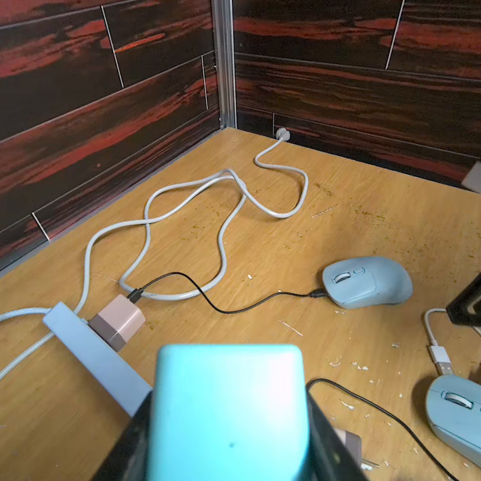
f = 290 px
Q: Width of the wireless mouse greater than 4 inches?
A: no
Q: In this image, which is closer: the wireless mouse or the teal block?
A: teal block
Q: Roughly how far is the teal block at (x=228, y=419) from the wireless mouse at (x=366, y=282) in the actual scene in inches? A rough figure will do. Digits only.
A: 12
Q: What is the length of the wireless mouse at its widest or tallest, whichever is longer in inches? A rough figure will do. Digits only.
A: 4
